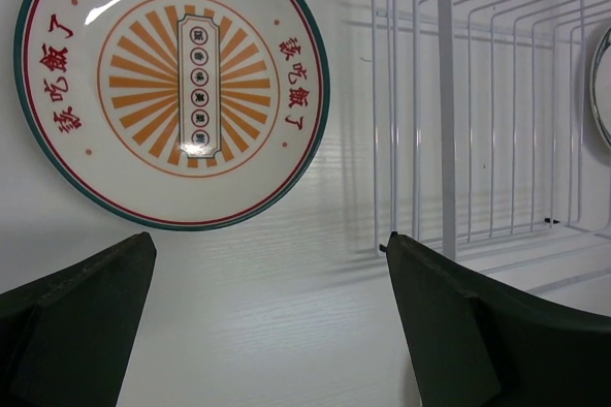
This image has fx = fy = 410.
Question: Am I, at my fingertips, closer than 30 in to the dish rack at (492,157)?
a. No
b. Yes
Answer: b

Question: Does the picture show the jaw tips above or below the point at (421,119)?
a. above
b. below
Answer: b

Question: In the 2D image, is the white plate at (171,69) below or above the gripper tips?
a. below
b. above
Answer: b

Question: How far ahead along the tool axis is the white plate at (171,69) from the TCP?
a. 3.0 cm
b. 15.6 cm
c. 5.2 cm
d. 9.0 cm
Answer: b

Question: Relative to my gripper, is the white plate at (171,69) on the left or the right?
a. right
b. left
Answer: b

